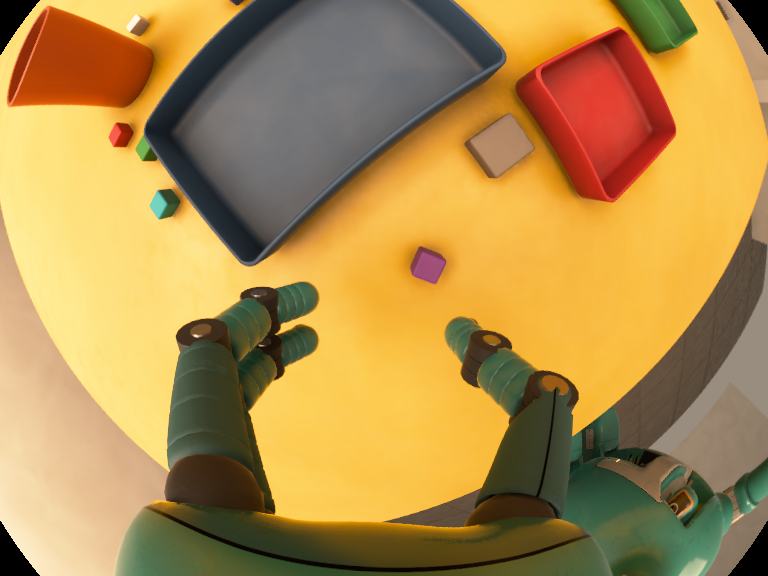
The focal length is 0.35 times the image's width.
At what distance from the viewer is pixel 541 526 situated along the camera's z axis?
1.02 inches

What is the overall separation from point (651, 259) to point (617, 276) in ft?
0.193

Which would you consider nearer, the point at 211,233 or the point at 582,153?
the point at 582,153

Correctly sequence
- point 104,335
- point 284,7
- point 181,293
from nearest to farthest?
1. point 284,7
2. point 181,293
3. point 104,335

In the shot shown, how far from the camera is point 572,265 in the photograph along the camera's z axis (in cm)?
18.4

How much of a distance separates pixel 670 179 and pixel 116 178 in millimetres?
554

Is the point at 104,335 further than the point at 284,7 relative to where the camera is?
Yes

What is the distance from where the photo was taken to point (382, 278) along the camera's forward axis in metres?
0.190

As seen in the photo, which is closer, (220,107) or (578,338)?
(220,107)

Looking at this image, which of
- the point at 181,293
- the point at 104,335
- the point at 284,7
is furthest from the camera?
the point at 104,335

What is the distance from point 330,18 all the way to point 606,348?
0.381 metres

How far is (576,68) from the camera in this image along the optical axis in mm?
119

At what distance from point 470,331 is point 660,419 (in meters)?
3.501

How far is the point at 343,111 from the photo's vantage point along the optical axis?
14.2 cm

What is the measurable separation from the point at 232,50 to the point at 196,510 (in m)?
0.231

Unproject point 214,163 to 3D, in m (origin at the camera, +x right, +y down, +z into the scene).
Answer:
(-0.120, -0.088, 0.151)

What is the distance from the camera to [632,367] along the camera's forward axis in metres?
0.227

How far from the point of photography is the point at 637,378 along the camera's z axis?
0.235 m

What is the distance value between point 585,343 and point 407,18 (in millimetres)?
312

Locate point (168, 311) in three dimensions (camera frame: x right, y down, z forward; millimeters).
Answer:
(-208, 23, 203)

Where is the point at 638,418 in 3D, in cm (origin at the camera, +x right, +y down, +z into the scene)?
(228.0, 116.9, 144.5)

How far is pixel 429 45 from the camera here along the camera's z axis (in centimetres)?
12.4

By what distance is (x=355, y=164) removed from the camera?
0.414 ft
